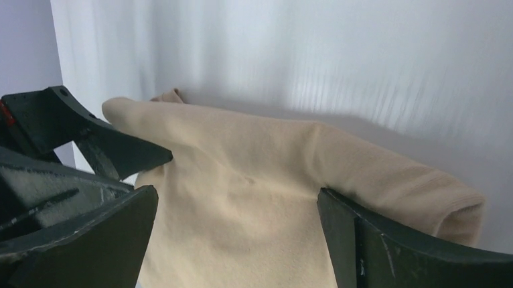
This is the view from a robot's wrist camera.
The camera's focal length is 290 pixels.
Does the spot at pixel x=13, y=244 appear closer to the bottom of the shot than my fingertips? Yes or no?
Yes

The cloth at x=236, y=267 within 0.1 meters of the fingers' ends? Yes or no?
Yes

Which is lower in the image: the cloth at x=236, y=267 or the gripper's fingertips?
The cloth at x=236, y=267

